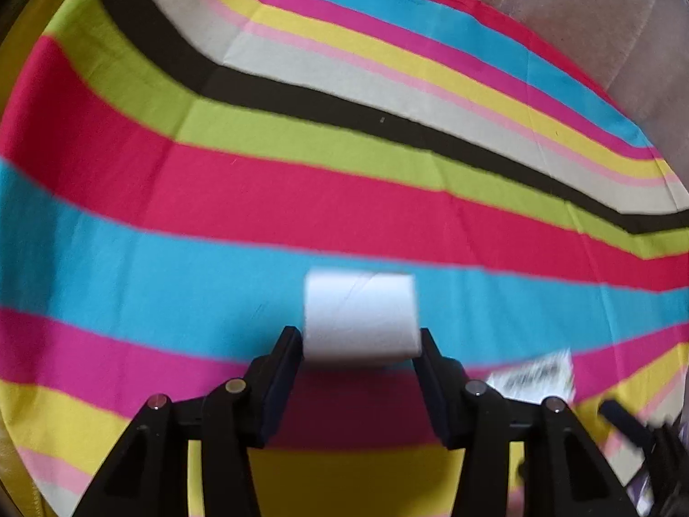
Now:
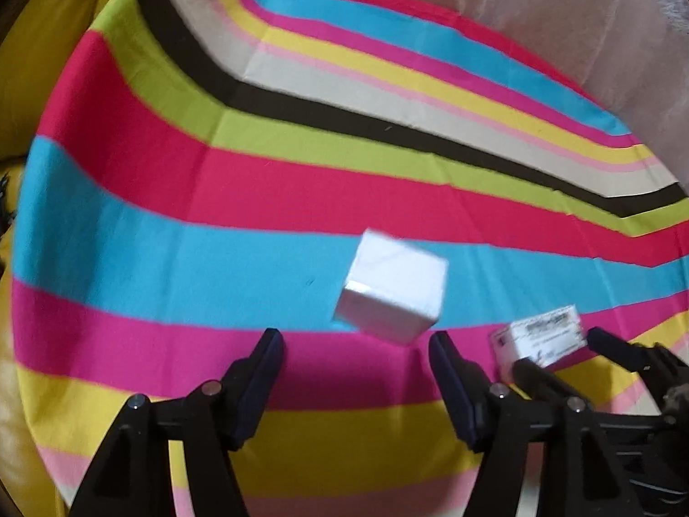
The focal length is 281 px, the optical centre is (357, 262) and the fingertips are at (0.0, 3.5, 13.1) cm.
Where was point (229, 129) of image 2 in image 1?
[198, 122]
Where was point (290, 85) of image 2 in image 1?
[276, 69]
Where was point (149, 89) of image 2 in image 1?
[110, 83]
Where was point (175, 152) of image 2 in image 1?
[135, 150]
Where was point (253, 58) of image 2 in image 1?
[237, 40]
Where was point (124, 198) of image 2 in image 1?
[79, 205]
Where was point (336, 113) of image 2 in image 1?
[324, 101]
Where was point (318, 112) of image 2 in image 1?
[304, 99]
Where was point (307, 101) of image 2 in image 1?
[294, 86]
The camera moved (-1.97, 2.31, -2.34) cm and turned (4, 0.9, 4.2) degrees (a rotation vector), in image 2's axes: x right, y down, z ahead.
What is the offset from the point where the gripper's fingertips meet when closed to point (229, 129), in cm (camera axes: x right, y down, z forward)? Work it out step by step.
In image 1: (198, 122)
Lens distortion: too large to triangulate
Estimated depth: about 17.8 cm
Right of the camera: about -9.6 cm
Down from the camera: about -10.0 cm
Offset = (right, down, depth) - fingertips = (-9.6, -10.0, 17.8) - (0.0, 3.5, 13.1) = (-9.6, -13.5, 4.7) cm
Would closing now pinch that exact spot? no
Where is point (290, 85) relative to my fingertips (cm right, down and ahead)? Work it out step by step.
In image 1: (276, 69)
Lens distortion: too large to triangulate
Estimated depth: about 22.0 cm
Right of the camera: about -6.2 cm
Down from the camera: about -16.7 cm
Offset = (right, down, depth) - fingertips = (-6.2, -16.7, 22.0) - (0.0, 3.5, 13.1) = (-6.2, -20.2, 8.9) cm
Would closing now pinch that exact spot? no
